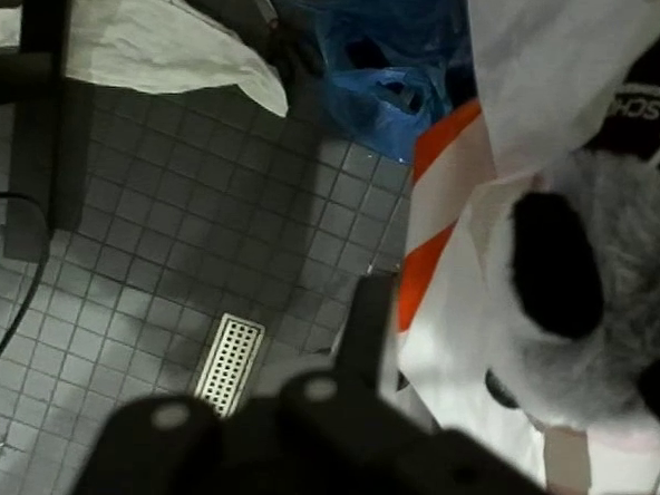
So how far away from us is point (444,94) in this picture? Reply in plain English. From the lens, point (444,94) is about 1.021 m away.
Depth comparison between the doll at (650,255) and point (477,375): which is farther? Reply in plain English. Of the doll at (650,255) and point (477,375), the one farther from the camera is point (477,375).
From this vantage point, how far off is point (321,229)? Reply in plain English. Measured from the camera, point (321,229) is 1.307 m away.
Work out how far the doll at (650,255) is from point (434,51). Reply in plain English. A straight line from the doll at (650,255) to point (434,51) would be 0.930 m long.
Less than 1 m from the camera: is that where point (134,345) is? no
